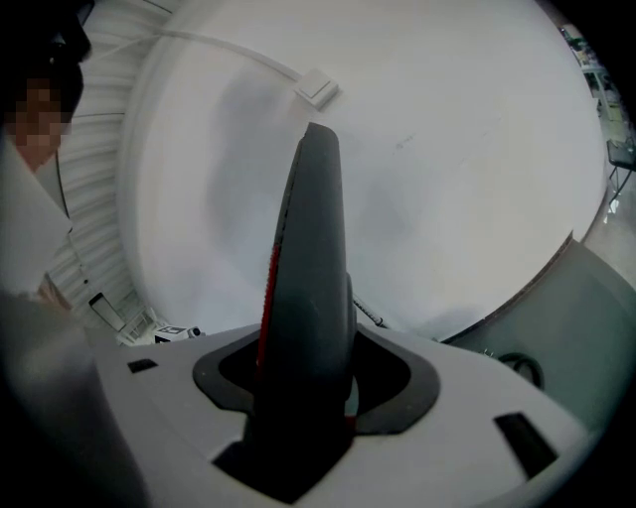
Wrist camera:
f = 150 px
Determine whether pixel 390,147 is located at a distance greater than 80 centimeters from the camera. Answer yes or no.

no

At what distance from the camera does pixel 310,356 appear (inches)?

about 2.8 inches

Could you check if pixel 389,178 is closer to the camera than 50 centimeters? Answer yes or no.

yes

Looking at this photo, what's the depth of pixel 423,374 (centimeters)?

about 4.4 centimeters

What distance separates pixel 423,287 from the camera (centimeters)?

about 50.8 centimeters

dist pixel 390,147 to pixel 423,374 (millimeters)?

about 457 millimeters

